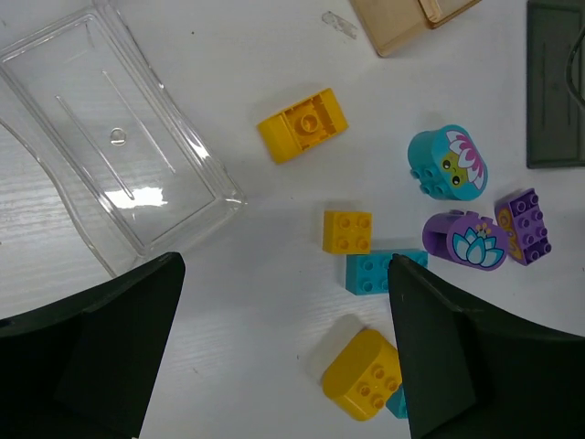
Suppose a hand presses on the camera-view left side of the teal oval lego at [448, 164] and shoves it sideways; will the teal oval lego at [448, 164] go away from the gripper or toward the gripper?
away from the gripper

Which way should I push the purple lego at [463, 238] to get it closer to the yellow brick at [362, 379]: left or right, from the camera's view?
left

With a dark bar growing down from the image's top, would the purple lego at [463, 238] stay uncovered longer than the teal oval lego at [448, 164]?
yes

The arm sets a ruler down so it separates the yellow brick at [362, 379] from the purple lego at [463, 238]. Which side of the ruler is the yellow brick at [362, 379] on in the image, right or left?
left

